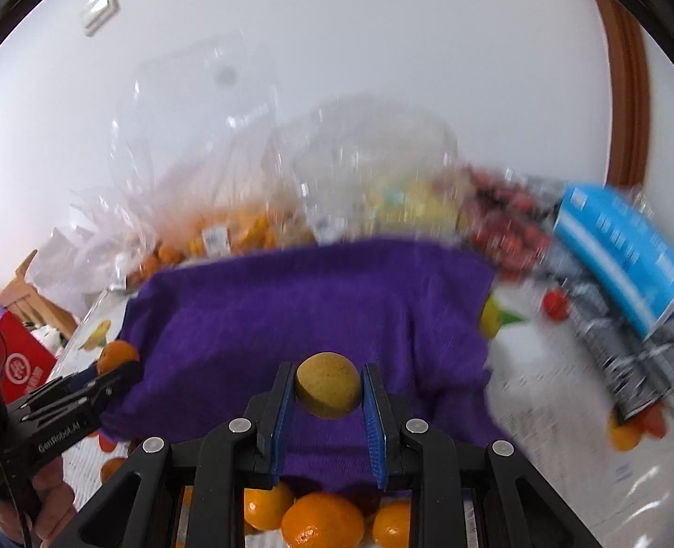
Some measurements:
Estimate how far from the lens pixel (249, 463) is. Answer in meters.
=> approximately 0.061 meters
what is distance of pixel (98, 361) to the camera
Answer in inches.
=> approximately 6.4 inches
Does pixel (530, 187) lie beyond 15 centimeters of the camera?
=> yes
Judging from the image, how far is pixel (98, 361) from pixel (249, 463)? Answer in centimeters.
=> approximately 19.6 centimeters
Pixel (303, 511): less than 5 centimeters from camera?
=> no
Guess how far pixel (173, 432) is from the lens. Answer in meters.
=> approximately 0.181 meters
